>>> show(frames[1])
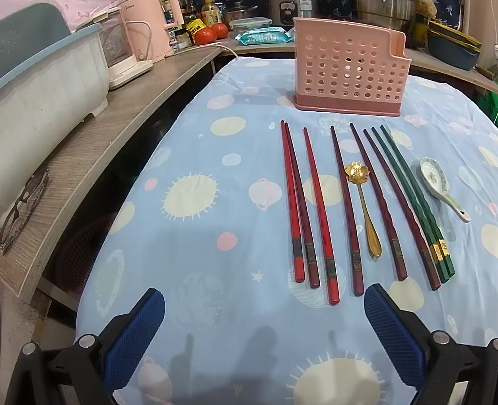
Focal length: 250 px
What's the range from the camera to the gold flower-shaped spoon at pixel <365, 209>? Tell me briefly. I'd say 22.8 cm.
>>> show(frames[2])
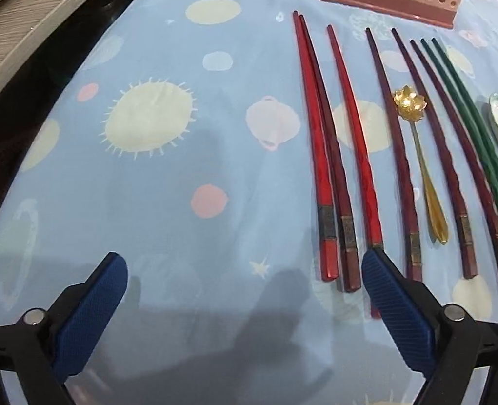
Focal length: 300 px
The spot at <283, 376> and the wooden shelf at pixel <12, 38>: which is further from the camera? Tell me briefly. the wooden shelf at pixel <12, 38>
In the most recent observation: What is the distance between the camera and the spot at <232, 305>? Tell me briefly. 13.9 cm, roughly.
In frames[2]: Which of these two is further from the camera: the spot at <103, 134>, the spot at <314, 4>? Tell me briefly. The farther one is the spot at <314, 4>.
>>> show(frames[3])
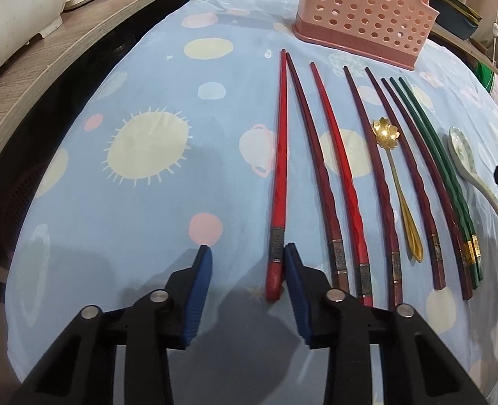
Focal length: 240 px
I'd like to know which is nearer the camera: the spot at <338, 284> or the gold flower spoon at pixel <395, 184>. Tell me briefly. The spot at <338, 284> is the nearer one.
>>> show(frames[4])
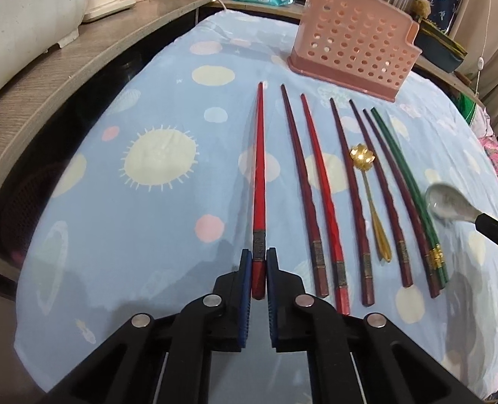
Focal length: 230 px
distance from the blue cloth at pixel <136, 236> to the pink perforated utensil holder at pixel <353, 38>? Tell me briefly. approx 32.7 cm
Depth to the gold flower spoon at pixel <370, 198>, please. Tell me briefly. 18.9 cm.
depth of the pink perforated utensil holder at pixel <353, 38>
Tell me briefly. It's roughly 22.7 cm from the lens.
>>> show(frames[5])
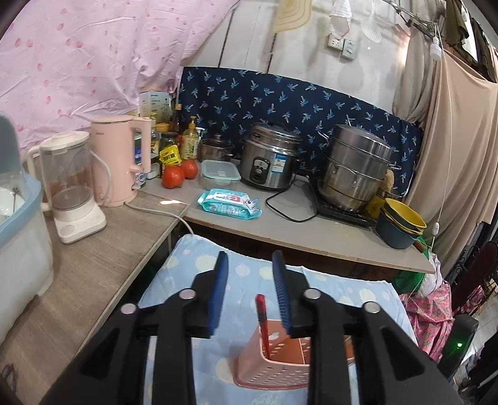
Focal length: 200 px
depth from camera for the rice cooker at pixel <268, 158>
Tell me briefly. About 77.8 cm.
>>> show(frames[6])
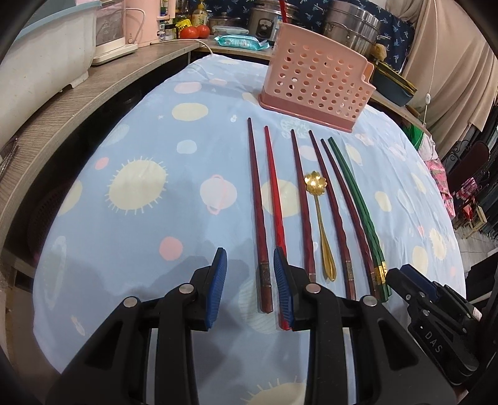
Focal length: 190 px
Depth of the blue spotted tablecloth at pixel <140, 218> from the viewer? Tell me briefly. 14.7 cm from the camera.
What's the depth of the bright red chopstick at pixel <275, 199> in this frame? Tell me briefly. About 18.4 cm.
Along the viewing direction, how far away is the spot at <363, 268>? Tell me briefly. It's 15.9 cm away.
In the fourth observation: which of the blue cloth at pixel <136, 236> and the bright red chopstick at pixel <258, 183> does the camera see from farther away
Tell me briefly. It's the bright red chopstick.
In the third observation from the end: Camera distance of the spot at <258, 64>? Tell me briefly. About 27.9 cm.
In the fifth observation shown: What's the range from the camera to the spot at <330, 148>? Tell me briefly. Depth: 73.8 cm.
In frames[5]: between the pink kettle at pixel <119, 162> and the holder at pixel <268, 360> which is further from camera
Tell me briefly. The pink kettle is the farther one.
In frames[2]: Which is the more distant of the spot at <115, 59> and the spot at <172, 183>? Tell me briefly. The spot at <115, 59>.
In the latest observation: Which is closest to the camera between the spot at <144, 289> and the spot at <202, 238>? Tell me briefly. The spot at <144, 289> is closer.
